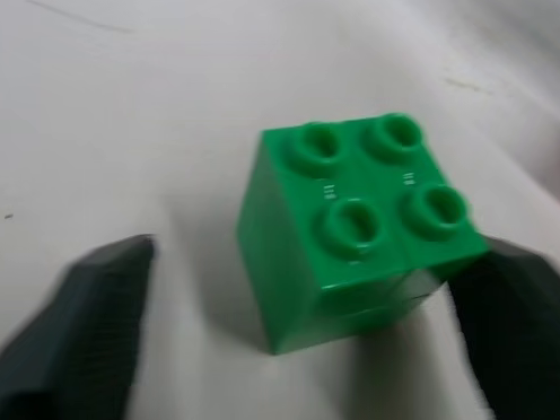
Let me know the depth of the small green plastic cube. Use cm. Number only.

7.2

How wide should I open the fingers to get around the small green plastic cube? Use cm. Number only.

4.6

